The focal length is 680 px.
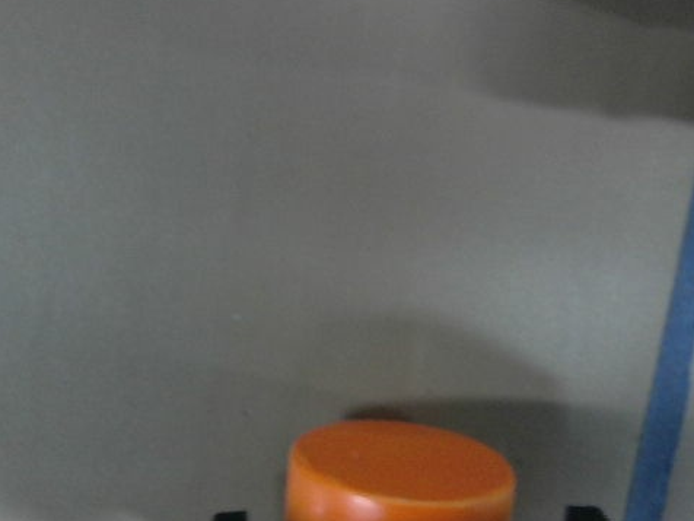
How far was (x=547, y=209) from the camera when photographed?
0.522 feet

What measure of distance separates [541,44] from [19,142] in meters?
0.118

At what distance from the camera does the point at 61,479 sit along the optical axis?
156mm

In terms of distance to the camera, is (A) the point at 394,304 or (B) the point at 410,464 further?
(A) the point at 394,304

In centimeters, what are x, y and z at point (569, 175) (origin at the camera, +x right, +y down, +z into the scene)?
(5.2, -2.0, 15.9)

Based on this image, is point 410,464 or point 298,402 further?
point 298,402

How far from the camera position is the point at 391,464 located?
134mm

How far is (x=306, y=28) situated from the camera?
15.3cm

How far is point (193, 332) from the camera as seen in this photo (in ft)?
0.511

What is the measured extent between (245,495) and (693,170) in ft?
0.430

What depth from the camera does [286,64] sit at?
0.153m

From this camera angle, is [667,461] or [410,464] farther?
[667,461]

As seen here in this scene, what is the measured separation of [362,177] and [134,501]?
0.305 ft

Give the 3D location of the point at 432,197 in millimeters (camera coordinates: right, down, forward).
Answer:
(20, -14, 157)

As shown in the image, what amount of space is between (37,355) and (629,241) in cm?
14.0

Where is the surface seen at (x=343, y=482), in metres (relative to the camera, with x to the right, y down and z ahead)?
(-0.001, 0.042, 0.125)

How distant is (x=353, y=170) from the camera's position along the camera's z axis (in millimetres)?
156

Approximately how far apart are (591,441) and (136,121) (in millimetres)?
131

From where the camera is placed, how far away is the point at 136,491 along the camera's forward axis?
0.517 ft

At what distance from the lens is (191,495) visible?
159mm

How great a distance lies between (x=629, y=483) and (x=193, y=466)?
0.107m
